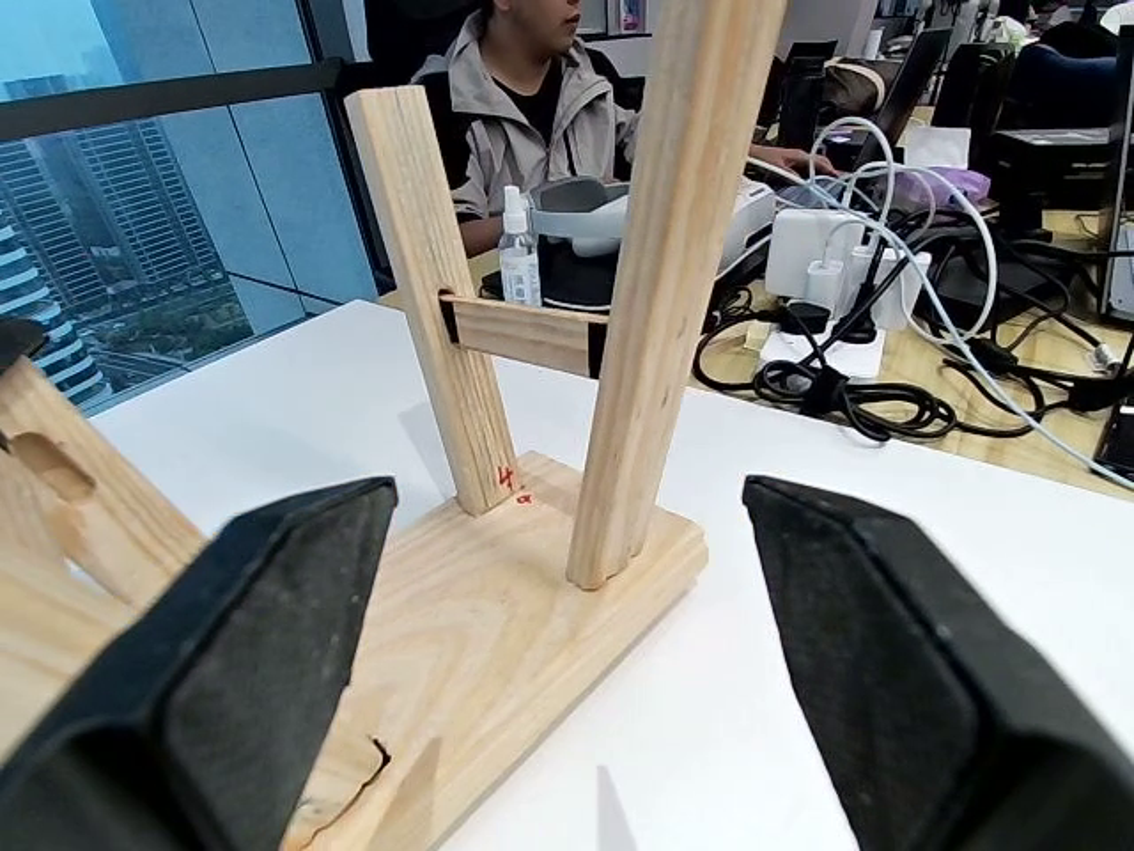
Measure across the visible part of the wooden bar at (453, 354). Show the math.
True size ≈ 19.0 cm
Edge pixels: (383, 91), (494, 504)
Size in pixels = √((494 − 383)² + (504 − 91)²) = 428 px
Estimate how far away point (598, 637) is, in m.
0.229
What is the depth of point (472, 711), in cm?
20.6
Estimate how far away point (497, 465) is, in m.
0.291
